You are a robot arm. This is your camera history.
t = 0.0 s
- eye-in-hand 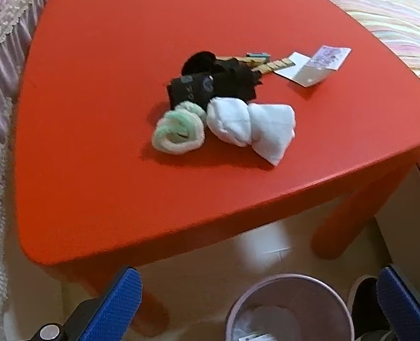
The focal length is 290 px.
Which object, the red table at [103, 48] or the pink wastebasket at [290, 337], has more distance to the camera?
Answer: The pink wastebasket
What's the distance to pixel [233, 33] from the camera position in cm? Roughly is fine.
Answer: Approx. 36cm
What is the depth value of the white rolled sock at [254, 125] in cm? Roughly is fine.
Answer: Approx. 21cm
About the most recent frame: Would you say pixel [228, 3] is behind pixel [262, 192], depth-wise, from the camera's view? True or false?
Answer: True
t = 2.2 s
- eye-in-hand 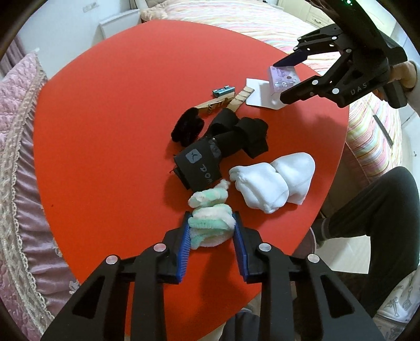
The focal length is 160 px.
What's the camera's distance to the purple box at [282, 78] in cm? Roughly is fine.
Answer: Approx. 16cm
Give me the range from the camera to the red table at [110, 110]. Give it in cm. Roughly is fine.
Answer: Approx. 17cm
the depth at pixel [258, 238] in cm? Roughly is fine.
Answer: Approx. 9cm
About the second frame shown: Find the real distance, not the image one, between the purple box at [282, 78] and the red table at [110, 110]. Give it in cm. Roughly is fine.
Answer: Approx. 23cm
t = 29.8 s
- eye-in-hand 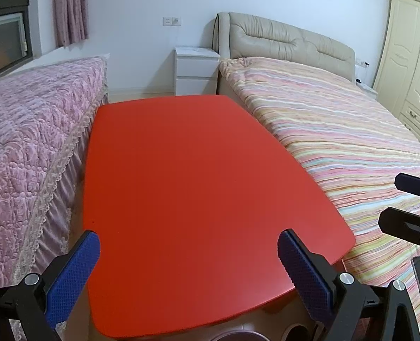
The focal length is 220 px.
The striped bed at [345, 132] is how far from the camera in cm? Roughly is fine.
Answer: Approx. 91cm
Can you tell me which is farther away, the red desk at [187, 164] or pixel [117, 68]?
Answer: Pixel [117, 68]
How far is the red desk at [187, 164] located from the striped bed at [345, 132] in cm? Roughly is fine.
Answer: Approx. 86cm
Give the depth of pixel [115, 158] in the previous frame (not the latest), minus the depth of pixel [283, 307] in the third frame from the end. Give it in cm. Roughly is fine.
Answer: -41cm
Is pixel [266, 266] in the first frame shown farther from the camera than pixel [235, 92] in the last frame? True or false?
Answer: False
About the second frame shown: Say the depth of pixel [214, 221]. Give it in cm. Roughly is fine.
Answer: Approx. 10cm
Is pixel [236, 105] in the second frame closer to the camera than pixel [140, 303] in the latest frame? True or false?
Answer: True
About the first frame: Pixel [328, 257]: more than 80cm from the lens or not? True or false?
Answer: False
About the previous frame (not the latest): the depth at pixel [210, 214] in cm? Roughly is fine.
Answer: Approx. 10cm
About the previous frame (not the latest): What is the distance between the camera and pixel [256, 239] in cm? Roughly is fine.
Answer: Approx. 9cm
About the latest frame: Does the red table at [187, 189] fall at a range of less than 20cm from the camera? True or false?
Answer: False
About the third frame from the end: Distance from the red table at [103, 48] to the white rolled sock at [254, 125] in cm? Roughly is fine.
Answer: Approx. 23cm
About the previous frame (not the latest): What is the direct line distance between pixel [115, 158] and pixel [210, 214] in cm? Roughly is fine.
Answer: Approx. 12cm
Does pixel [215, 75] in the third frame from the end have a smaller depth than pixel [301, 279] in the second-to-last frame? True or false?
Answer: False
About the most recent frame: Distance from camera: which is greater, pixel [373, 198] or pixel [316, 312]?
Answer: Pixel [373, 198]
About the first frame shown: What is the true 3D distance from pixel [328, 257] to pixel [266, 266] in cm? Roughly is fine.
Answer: Approx. 16cm
